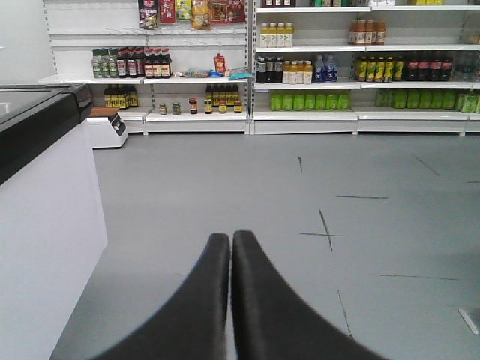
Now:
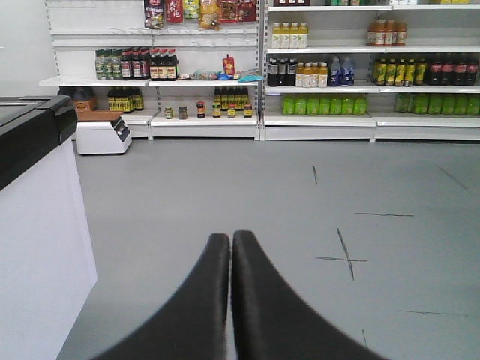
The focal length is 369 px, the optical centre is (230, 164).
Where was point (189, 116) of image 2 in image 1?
[182, 112]
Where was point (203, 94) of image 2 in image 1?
[196, 91]
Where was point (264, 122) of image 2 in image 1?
[253, 117]
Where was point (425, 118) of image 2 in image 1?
[404, 112]
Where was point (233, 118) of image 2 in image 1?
[224, 113]
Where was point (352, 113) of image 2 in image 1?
[335, 108]
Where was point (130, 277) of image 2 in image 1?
[132, 252]
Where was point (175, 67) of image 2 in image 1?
[168, 65]
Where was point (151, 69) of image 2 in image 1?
[145, 67]
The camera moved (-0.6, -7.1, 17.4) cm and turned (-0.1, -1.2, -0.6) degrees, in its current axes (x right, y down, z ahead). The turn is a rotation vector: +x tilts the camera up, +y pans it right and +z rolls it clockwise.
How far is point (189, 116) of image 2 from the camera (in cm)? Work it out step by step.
Same point in image 1: (182, 112)
Lens distortion: small
With the camera's turn undone = (182, 112) rotated by (0.1, 1.2, 0.6) degrees = (190, 111)
Disparity in y = 111 - 116 = -5 px, too small to triangulate
Depth ≈ 320.8 cm
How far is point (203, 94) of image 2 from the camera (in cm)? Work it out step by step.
Same point in image 1: (196, 91)
Lens distortion: small
With the camera's turn undone = (196, 91) rotated by (0.1, 1.2, 0.6) degrees = (205, 90)
Disparity in y = 90 - 94 = -4 px, too small to triangulate
Depth ≈ 334.7 cm
